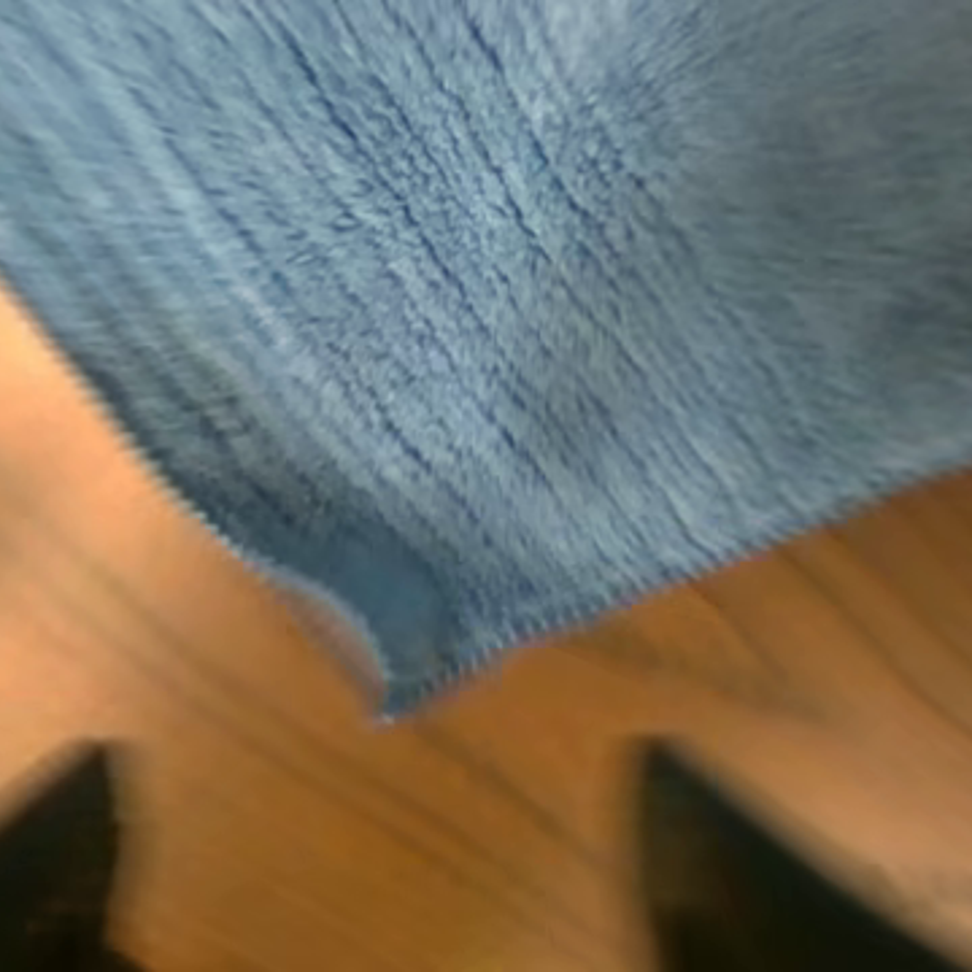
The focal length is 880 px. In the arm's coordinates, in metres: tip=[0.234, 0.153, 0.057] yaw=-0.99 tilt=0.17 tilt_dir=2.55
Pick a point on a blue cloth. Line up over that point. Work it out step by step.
Blue cloth: at (538, 287)
Going straight down, the gripper lands at: (428, 495)
Offset right in the picture: about 0.016 m
Offset up in the picture: about 0.039 m
Picture right, in the arm's axes = (cos(yaw), sin(yaw)) = (cos(-0.99), sin(-0.99)) = (0.549, -0.836)
Picture up, in the arm's axes = (-sin(yaw), cos(yaw)) = (0.836, 0.549)
Move = offset right * picture right + offset up * picture up = 0.016 * (0.549, -0.836) + 0.039 * (0.836, 0.549) = (0.041, 0.008) m
Target = tip + move = (0.234, 0.153) + (0.041, 0.008) = (0.275, 0.161) m
Distance to move = sqrt(0.041^2 + 0.008^2) = 0.042 m
Lined up to begin with (within 0.02 m)? 0.042 >= 0.02, so no
